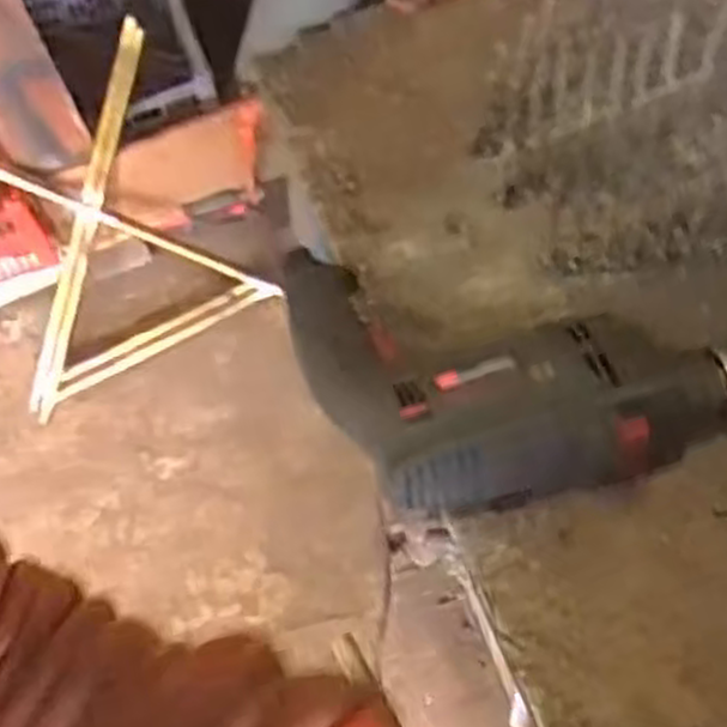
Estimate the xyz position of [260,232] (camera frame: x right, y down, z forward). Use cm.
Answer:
(-18.4, -23.5, 172.8)

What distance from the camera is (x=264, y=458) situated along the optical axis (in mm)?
1512

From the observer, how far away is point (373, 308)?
58.5cm

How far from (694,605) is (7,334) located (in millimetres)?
1387

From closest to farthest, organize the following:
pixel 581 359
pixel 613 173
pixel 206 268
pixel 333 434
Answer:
pixel 581 359, pixel 613 173, pixel 333 434, pixel 206 268

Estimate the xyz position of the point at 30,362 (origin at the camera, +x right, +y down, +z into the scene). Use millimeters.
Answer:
(-551, -1, 1620)

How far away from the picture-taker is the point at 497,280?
0.60m

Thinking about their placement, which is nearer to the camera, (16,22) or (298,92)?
(298,92)

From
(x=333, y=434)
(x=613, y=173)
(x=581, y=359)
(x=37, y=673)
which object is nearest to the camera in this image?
(x=37, y=673)

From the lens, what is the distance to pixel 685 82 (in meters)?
0.59

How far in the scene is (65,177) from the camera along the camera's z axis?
1521mm

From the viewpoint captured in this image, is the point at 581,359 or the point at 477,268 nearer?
the point at 581,359

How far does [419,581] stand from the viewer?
139.5 centimetres

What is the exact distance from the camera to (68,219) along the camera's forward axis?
1.50 metres

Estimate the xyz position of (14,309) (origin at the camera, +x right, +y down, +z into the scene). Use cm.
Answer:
(-58.2, -9.0, 163.9)

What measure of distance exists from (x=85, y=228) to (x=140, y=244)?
0.10 meters

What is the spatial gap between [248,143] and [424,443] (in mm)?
1089

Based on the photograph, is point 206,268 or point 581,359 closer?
point 581,359

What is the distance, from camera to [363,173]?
2.188 feet

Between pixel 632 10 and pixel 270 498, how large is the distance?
1.04 meters

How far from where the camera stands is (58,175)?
1516mm

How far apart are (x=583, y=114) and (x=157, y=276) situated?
1.16 metres

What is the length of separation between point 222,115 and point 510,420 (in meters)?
1.13
